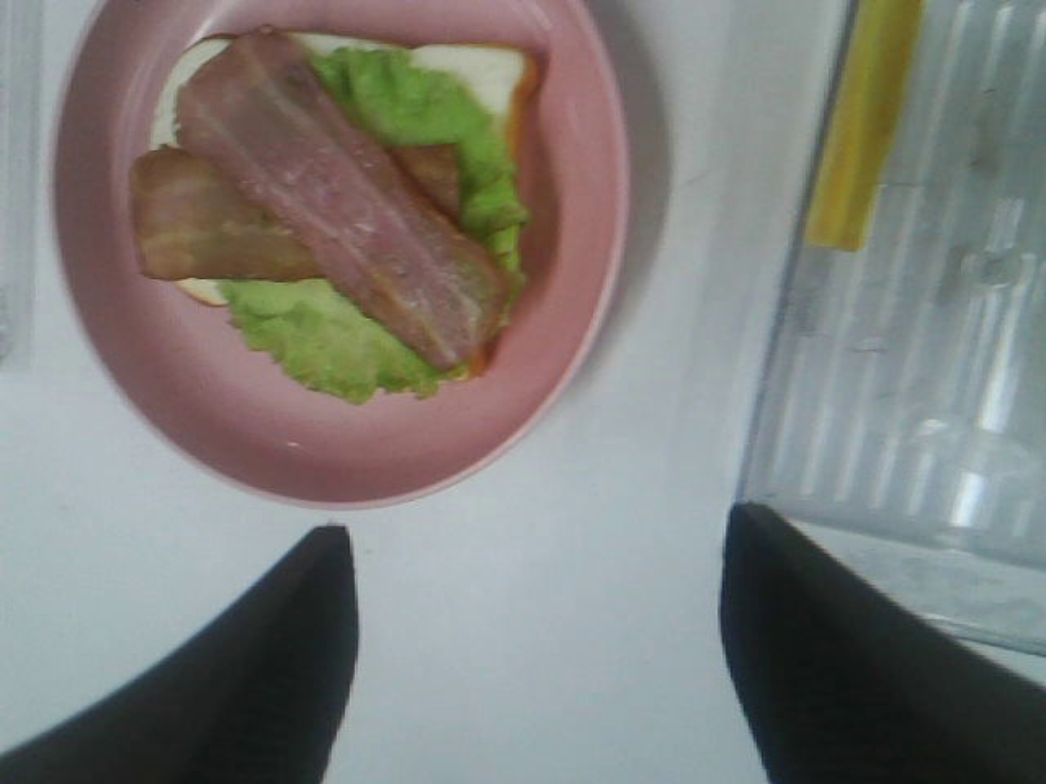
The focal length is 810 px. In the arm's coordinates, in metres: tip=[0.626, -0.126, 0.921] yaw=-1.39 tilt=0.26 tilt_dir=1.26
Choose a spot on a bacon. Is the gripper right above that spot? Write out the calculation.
Bacon: at (255, 113)
Going straight down, the gripper lands at: (623, 333)
Gap right in the image: about -0.121 m
Gap up in the image: about 0.073 m
Image right, in the arm's axes = (cos(yaw), sin(yaw)) = (cos(-1.39), sin(-1.39)) = (0.180, -0.984)
Image up, in the arm's axes = (-sin(yaw), cos(yaw)) = (0.984, 0.180)
Move = gap right * image right + gap up * image up = -0.121 * (0.180, -0.984) + 0.073 * (0.984, 0.180) = (0.050, 0.132) m
New position = tip + move = (0.626, -0.126) + (0.050, 0.132) = (0.676, 0.006) m
Length of the move = sqrt(0.050^2 + 0.132^2) = 0.141 m
Lined up (within 0.02 m)? 0.141 >= 0.02, so no
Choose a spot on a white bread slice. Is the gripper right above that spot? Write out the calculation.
White bread slice: at (499, 74)
Going straight down, the gripper lands at: (623, 333)
Gap right in the image: about -0.041 m
Gap up in the image: about 0.086 m
Image right, in the arm's axes = (cos(yaw), sin(yaw)) = (cos(-1.39), sin(-1.39)) = (0.180, -0.984)
Image up, in the arm's axes = (-sin(yaw), cos(yaw)) = (0.984, 0.180)
Move = gap right * image right + gap up * image up = -0.041 * (0.180, -0.984) + 0.086 * (0.984, 0.180) = (0.077, 0.056) m
New position = tip + move = (0.626, -0.126) + (0.077, 0.056) = (0.703, -0.070) m
Length of the move = sqrt(0.077^2 + 0.056^2) = 0.095 m
Lined up (within 0.02 m)? 0.095 >= 0.02, so no
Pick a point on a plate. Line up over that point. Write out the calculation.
Plate: at (291, 441)
Going straight down, the gripper lands at: (623, 333)
Gap right in the image: about -0.121 m
Gap up in the image: about -0.045 m
Image right, in the arm's axes = (cos(yaw), sin(yaw)) = (cos(-1.39), sin(-1.39)) = (0.180, -0.984)
Image up, in the arm's axes = (-sin(yaw), cos(yaw)) = (0.984, 0.180)
Move = gap right * image right + gap up * image up = -0.121 * (0.180, -0.984) + (-0.045) * (0.984, 0.180) = (-0.066, 0.111) m
New position = tip + move = (0.626, -0.126) + (-0.066, 0.111) = (0.560, -0.015) m
Length of the move = sqrt((-0.066)^2 + 0.111^2) = 0.129 m
Lined up already (within 0.02 m)? 0.129 >= 0.02, so no
